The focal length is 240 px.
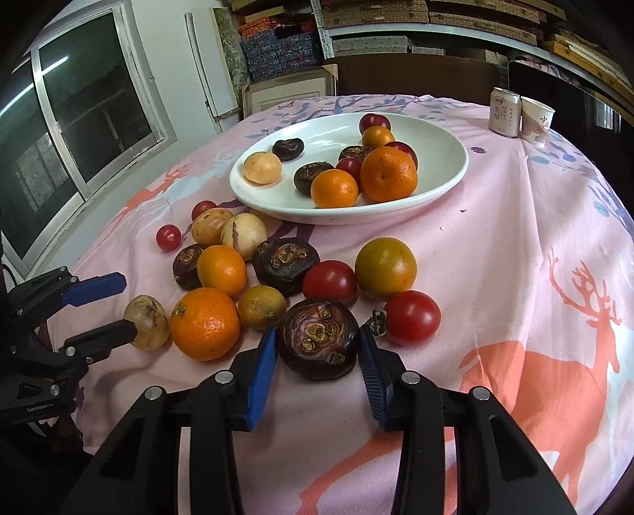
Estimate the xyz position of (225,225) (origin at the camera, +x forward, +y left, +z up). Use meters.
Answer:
(0.182, 0.074, 0.036)

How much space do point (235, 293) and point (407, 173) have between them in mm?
151

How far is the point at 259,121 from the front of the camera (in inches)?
20.48

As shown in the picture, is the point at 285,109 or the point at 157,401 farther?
the point at 285,109

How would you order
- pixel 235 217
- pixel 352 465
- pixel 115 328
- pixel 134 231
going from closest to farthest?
pixel 352 465, pixel 115 328, pixel 235 217, pixel 134 231

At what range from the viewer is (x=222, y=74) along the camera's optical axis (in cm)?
108.4

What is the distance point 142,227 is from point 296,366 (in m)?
0.300

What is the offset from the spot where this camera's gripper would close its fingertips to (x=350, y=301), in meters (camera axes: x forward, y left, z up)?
(0.016, -0.018, 0.018)

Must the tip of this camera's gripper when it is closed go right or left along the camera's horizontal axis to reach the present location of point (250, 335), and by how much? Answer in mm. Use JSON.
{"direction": "left", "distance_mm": 43}

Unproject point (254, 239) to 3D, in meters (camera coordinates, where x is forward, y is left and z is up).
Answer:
(0.178, 0.048, 0.023)

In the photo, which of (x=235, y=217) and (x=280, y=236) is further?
(x=280, y=236)

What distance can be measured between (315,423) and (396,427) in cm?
4.9

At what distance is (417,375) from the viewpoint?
7.8cm

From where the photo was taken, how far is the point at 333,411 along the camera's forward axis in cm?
10.2

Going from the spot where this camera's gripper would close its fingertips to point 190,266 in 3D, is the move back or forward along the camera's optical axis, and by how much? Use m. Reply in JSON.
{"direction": "forward", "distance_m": 0.043}

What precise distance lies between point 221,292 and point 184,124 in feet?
4.731

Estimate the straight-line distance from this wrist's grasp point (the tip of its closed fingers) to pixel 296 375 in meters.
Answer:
0.024

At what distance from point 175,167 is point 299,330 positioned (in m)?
0.481

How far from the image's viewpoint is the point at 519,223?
0.510ft

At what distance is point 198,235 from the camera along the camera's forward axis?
0.194m

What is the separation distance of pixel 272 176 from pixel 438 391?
0.241m

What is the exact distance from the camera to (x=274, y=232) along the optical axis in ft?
0.679

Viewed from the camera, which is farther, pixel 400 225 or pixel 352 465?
pixel 400 225

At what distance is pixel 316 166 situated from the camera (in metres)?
0.214

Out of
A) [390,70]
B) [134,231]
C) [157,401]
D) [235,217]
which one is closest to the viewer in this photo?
[157,401]

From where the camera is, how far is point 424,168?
221 millimetres

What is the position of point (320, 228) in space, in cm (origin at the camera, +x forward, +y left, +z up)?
(20.0, -0.1, 3.4)
